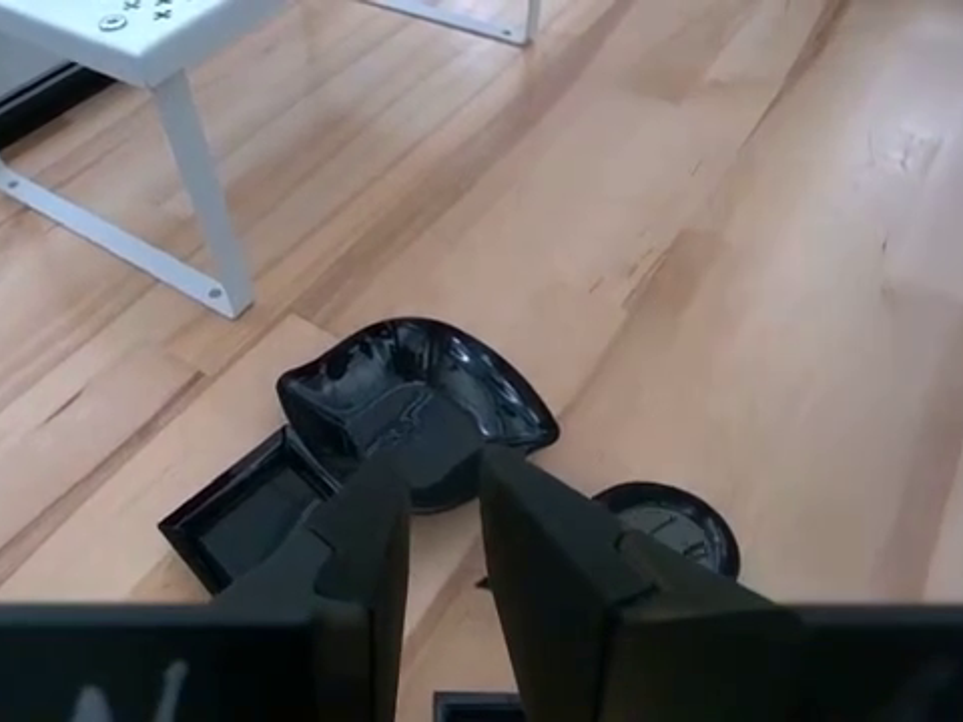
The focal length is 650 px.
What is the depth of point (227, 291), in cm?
30.8
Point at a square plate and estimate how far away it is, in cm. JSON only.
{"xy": [233, 522], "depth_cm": 25.6}
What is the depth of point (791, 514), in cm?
25.0
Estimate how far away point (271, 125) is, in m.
0.42
